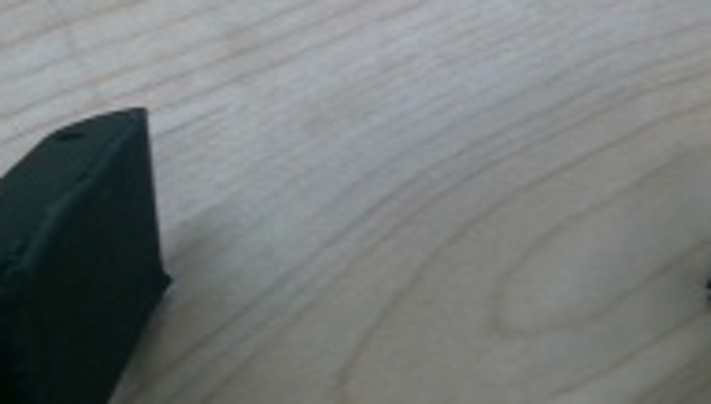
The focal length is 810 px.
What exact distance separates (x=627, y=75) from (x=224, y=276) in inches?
2.48

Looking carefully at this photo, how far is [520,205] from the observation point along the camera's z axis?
0.350 ft

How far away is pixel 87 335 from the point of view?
0.243ft

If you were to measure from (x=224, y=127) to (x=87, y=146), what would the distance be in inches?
1.28

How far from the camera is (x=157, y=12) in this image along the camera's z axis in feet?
0.390

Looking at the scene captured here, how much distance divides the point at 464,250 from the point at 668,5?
5.1 centimetres

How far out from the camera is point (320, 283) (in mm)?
103

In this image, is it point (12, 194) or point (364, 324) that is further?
point (364, 324)

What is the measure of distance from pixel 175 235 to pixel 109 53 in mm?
30

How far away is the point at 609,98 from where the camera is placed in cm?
11.2

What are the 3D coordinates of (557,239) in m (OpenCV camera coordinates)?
(0.026, 0.005, 0.105)

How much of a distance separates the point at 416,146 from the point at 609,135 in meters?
0.027

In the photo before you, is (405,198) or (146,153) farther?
(405,198)

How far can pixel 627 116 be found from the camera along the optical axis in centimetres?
11.1

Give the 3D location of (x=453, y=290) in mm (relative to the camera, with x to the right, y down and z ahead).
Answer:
(13, 11, 103)

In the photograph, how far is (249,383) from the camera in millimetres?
99

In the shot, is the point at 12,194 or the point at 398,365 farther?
the point at 398,365

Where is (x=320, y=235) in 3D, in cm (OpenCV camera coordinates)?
(-0.4, 0.4, 10.5)

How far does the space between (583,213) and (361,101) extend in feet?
0.111

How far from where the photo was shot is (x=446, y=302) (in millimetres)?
102

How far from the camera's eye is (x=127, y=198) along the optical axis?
0.270 feet
